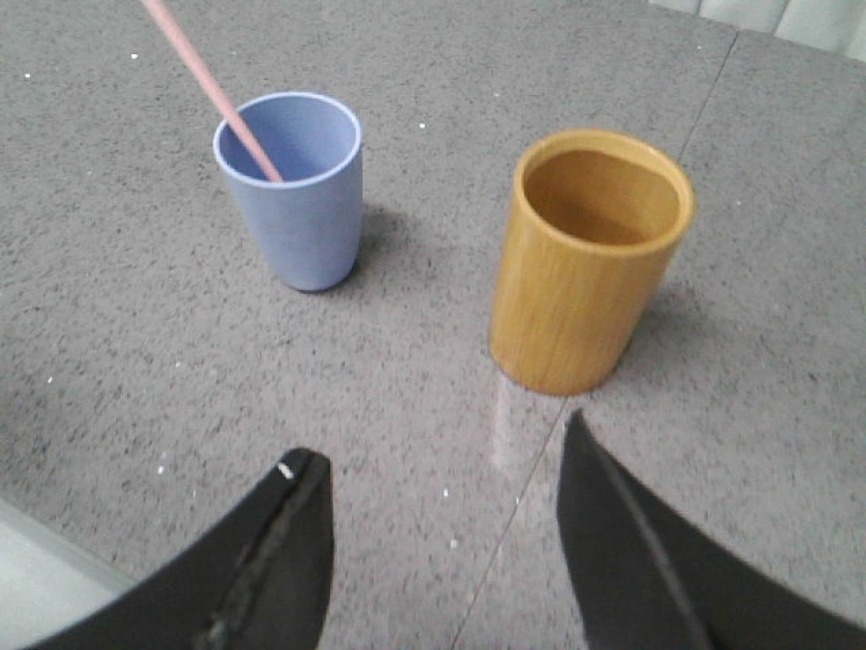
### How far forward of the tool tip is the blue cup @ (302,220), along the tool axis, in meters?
0.26 meters in the pointing direction.

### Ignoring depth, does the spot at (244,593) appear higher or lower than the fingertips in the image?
In the image, the spot at (244,593) appears lower than the fingertips.

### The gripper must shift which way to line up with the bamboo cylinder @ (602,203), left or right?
From what I can see, right.

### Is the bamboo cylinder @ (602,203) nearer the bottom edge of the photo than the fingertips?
No.

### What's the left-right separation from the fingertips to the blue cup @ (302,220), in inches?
Estimate: 3 inches left.

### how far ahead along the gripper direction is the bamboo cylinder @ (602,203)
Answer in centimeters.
25 centimeters more.

